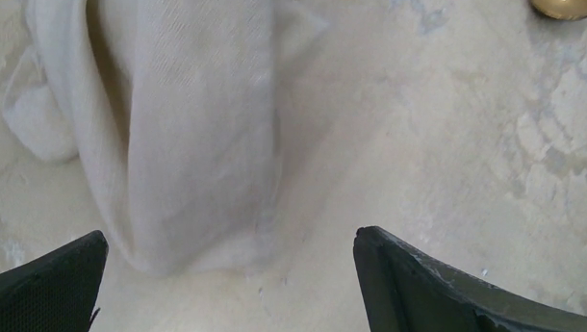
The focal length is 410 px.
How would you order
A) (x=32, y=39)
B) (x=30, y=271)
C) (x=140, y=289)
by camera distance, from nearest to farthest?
1. (x=30, y=271)
2. (x=140, y=289)
3. (x=32, y=39)

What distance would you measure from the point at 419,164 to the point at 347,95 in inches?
3.34

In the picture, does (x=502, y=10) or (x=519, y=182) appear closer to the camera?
(x=519, y=182)

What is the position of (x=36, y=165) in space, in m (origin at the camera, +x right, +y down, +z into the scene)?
(-0.207, -0.001, 0.315)

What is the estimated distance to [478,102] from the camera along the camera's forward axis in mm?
386

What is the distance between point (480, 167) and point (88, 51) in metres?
0.328

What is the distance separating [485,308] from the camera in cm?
8.5

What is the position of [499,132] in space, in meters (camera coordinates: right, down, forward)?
(0.182, -0.030, 0.383)

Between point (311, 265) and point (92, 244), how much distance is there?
0.226 meters

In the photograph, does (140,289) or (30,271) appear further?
(140,289)

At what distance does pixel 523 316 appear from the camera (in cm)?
8.0

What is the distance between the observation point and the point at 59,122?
29.9 centimetres

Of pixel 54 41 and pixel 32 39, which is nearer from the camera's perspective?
pixel 54 41

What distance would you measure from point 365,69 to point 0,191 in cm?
32.1

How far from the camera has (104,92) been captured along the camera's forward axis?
273 mm

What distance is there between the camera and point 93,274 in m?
0.130

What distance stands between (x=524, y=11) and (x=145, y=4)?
14.54 inches

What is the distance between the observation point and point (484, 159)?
37.5cm

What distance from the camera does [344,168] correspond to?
1.160 ft

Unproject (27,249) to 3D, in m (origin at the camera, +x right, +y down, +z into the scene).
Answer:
(-0.206, 0.065, 0.301)

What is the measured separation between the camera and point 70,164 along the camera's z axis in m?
0.319

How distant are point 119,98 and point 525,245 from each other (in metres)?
0.348

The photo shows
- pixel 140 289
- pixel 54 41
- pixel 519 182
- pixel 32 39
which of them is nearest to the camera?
pixel 54 41
